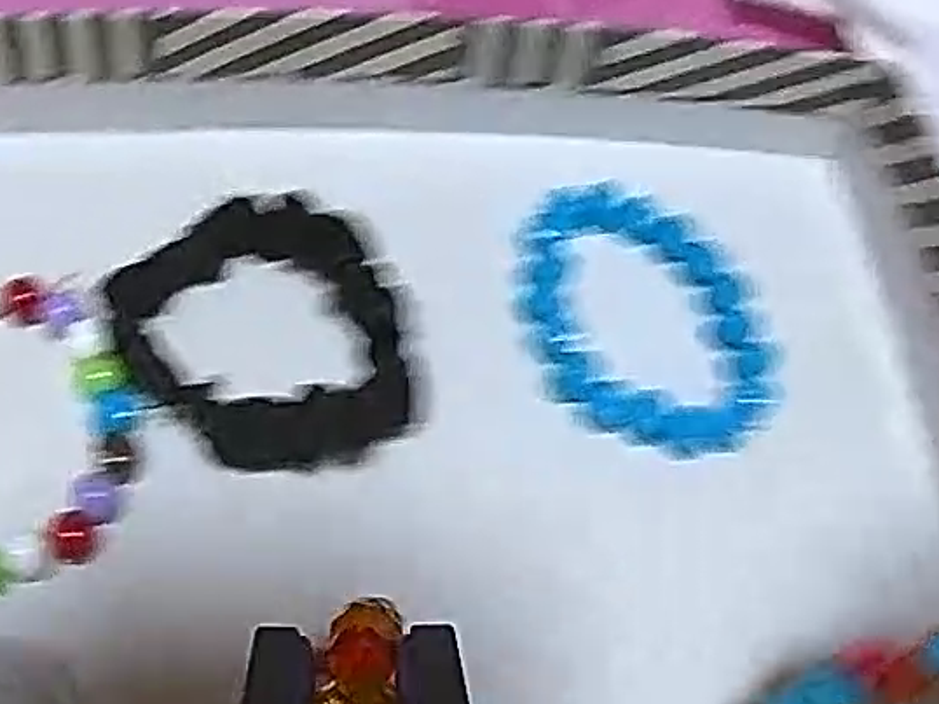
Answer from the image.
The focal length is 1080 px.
(1) Does the black scrunchie measure less than 7 cm in width? Yes or no?
Solution: yes
(2) Say right or left: which way should the black scrunchie move to be centred horizontally in this photo?
Solution: right
